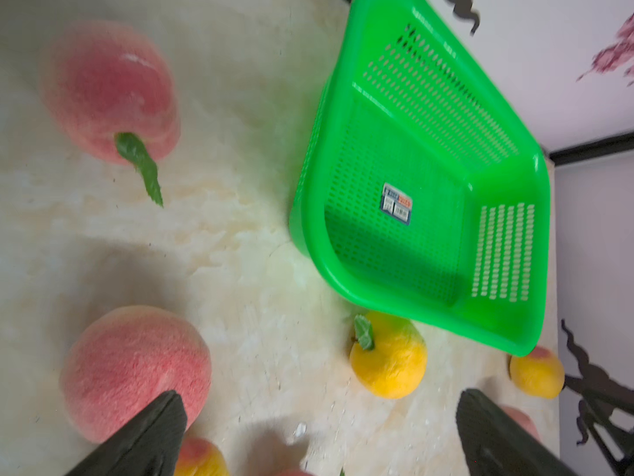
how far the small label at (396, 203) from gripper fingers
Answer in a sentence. The small label at (396, 203) lies roughly 0.299 metres from the fingertips.
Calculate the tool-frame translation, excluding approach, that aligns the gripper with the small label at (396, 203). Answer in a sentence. The alignment correction needed for the small label at (396, 203) in gripper coordinates is 0.099 metres to the right and 0.032 metres down.
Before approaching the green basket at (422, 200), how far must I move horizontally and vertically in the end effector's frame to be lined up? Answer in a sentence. To line the gripper up with the green basket at (422, 200) in its own frame, it should move 0.143 metres to the right and 0.038 metres down.
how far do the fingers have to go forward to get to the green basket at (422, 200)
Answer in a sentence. Counting only the direction the gripper points, the green basket at (422, 200) is ahead of the jaw tips by 0.311 metres.
